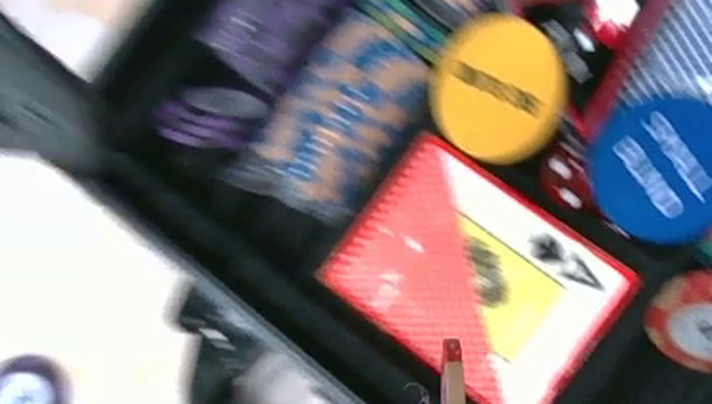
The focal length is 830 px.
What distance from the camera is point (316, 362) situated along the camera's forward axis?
0.269 metres

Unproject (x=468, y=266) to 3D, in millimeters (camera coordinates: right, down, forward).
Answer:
(39, 22, 280)

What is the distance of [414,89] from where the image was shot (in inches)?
11.76

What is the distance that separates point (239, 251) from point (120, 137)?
7.0cm

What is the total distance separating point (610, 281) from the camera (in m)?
0.261

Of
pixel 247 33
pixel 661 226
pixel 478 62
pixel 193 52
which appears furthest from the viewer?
pixel 193 52

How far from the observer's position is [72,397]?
0.357 metres

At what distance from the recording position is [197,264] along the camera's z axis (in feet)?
0.962

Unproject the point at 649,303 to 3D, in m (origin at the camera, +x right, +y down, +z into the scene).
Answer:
(0.095, 0.032, 0.258)

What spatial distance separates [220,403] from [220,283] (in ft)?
0.165

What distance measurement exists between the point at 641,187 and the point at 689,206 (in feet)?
0.054

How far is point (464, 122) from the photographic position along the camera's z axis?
291mm

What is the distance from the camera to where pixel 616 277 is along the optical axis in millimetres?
261

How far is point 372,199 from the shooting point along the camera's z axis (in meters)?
0.304

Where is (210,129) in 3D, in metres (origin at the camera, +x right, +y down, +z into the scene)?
(-0.050, -0.025, 0.317)

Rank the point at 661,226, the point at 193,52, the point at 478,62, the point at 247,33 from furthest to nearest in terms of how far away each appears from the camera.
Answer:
the point at 193,52
the point at 247,33
the point at 478,62
the point at 661,226

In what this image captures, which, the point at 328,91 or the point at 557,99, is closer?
the point at 557,99

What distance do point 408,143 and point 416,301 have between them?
0.191 ft

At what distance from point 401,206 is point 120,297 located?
0.136m

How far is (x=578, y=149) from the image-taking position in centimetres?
27.3

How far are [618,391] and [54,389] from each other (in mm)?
233

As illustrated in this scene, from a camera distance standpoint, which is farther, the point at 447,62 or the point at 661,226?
the point at 447,62

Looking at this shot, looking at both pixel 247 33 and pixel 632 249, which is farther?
pixel 247 33
